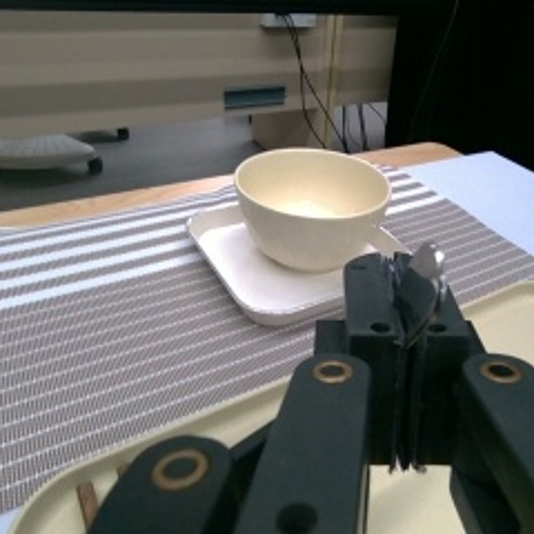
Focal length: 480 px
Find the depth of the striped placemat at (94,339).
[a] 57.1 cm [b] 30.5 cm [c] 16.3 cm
b
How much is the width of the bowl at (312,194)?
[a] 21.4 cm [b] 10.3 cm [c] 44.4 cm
b
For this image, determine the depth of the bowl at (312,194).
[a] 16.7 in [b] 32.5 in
a
